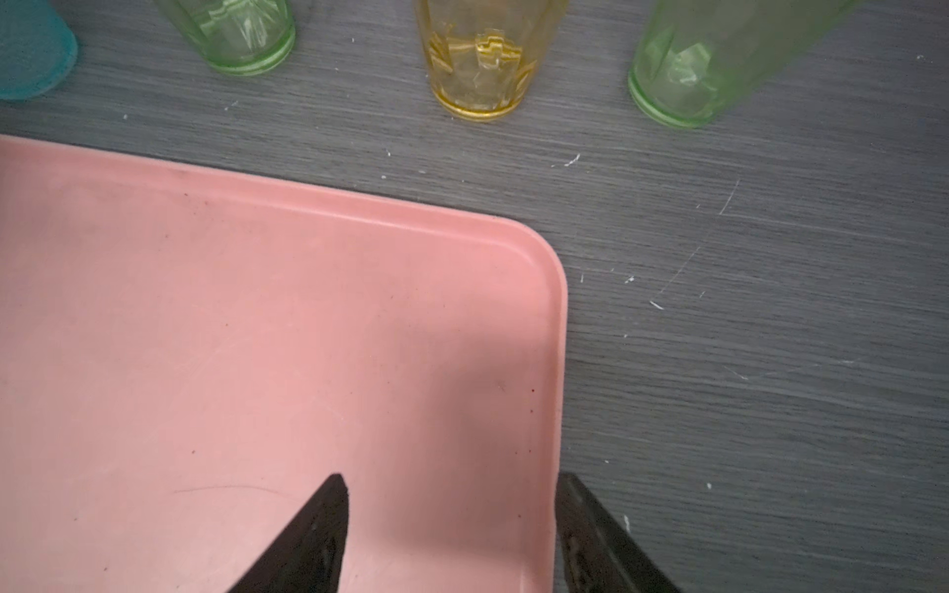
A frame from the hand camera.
Getting the fingertips onto the short green faceted tumbler at x=713, y=46 requires moving 4.9 inches right, 4.6 inches up and 5.0 inches forward.
I can touch the salmon-pink tray at x=255, y=334 with my fingertips by moving 3.7 inches left, 0.1 inches up and 2.9 inches forward.
